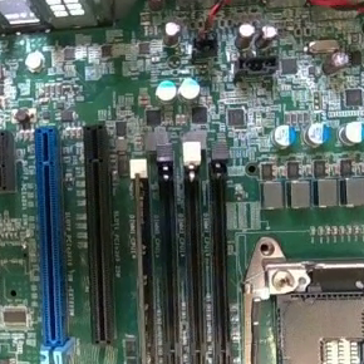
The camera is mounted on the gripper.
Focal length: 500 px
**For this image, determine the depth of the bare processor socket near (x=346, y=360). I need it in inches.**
about 8.2 in

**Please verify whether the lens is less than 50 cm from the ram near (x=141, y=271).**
yes

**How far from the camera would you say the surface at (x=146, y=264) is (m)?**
about 0.205 m

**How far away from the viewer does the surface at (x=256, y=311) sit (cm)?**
about 20.7 cm

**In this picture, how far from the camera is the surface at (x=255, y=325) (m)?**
about 0.207 m

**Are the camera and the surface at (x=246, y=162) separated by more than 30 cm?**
no

